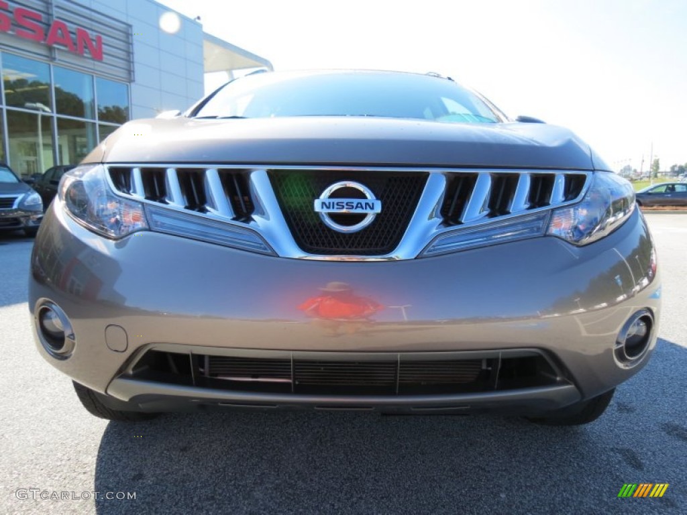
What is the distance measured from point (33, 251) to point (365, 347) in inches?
43.5

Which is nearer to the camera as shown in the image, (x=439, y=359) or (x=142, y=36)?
(x=439, y=359)

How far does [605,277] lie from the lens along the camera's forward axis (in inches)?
52.4

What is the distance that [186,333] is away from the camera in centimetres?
123

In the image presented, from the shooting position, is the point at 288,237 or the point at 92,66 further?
the point at 92,66

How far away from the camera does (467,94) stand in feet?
8.55

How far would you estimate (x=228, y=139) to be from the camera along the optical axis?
54.8 inches

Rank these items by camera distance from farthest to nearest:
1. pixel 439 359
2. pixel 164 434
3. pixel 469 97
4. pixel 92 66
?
pixel 92 66, pixel 469 97, pixel 164 434, pixel 439 359

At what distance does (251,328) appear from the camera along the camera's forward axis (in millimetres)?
1213

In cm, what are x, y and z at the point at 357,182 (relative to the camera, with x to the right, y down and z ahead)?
(4, -21, 134)

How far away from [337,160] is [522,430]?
4.53 ft

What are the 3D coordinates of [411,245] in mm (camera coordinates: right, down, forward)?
(184, -33, 1281)

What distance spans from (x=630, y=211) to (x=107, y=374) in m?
1.65

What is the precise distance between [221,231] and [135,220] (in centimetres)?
26

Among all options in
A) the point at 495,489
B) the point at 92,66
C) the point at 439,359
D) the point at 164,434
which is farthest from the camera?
the point at 92,66

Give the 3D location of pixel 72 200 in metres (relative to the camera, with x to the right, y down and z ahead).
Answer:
(-0.84, -0.18, 1.47)

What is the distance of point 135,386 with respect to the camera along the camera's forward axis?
52.0 inches

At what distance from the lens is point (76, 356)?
135cm

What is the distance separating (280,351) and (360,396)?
0.25 m

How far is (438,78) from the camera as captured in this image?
286 cm

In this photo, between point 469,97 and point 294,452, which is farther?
point 469,97

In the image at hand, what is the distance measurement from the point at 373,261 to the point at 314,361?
305 mm

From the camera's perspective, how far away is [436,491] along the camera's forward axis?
5.06ft
